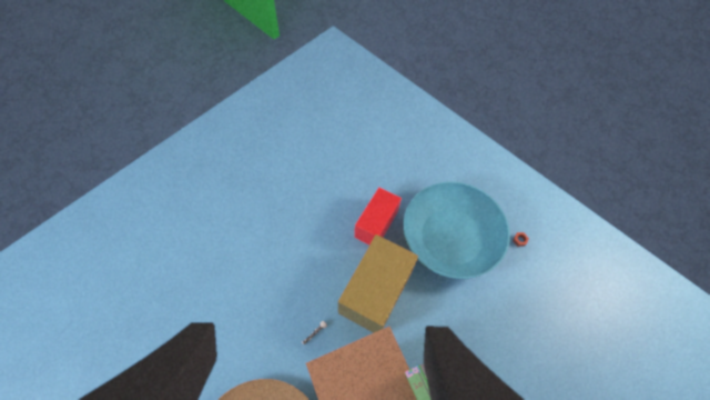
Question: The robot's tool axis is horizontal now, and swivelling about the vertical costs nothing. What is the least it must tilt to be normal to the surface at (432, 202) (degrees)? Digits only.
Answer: 51

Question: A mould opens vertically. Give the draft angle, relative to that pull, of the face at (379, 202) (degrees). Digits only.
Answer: 90

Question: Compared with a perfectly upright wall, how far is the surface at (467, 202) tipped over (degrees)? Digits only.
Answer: 51

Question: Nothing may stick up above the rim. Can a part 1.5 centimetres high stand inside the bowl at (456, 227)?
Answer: Yes.

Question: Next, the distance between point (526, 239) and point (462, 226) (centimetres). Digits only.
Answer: 9.6

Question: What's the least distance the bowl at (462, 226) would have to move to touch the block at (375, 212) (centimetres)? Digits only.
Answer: 1.3

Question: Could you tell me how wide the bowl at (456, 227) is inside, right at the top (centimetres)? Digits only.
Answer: 14.7

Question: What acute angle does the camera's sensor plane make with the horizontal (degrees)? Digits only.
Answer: 29

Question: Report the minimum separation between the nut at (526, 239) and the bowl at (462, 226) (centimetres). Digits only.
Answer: 2.7

